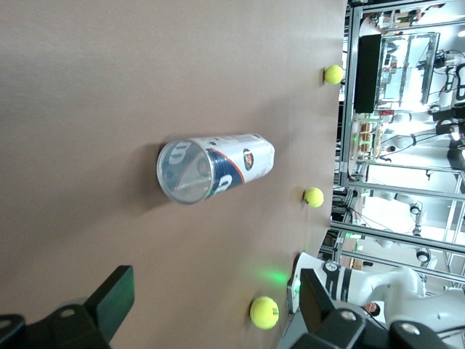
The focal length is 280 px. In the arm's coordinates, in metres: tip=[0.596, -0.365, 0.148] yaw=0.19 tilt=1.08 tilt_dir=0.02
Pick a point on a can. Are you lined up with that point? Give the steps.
Can: pixel (197, 169)
Spot straight below the gripper: (63, 233)
Offset right in the image: about 0.125 m
Offset up in the image: about 0.036 m
Image right, in the arm's axes = (cos(yaw), sin(yaw)) = (cos(0.19), sin(0.19)) = (0.982, 0.189)
Image up, in the arm's axes = (-sin(yaw), cos(yaw)) = (-0.189, 0.982)
Move = offset right * image right + offset up * image up = 0.125 * (0.982, 0.189) + 0.036 * (-0.189, 0.982) = (0.116, 0.059) m
New position = tip + move = (0.596, -0.365) + (0.116, 0.059) = (0.712, -0.306) m
Length of the move = sqrt(0.116^2 + 0.059^2) = 0.130 m
Lined up (within 0.02 m)? 0.130 >= 0.02, so no
